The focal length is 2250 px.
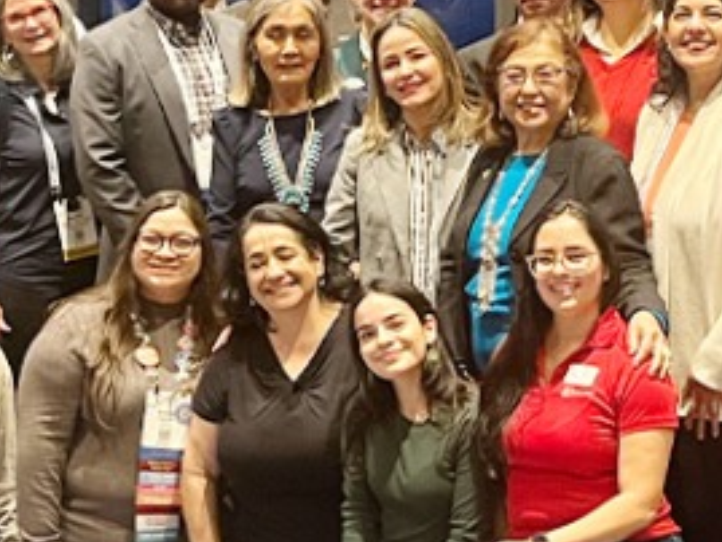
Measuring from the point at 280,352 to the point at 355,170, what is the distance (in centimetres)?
39

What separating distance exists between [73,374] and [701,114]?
1.33m

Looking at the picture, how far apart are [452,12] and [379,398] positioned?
502 cm

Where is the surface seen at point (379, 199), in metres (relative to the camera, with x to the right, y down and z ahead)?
(0.04, -0.13, 4.24)

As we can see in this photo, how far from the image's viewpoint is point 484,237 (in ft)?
13.2

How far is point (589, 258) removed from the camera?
145 inches

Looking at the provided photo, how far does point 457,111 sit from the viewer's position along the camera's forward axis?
4.15 meters

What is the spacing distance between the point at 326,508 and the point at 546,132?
832 mm

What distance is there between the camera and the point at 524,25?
407 centimetres

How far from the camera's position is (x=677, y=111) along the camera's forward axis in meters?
4.10

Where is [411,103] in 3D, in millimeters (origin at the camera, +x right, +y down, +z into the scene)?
(96, -309, 4159)

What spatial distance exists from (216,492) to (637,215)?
3.31 feet

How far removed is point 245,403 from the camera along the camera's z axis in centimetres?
423

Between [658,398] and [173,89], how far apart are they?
144 cm

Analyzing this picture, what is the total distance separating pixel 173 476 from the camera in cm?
439

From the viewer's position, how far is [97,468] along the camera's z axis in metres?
4.46

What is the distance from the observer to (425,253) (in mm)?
4210

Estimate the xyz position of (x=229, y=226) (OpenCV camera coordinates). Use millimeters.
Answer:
(-264, -89, 4583)
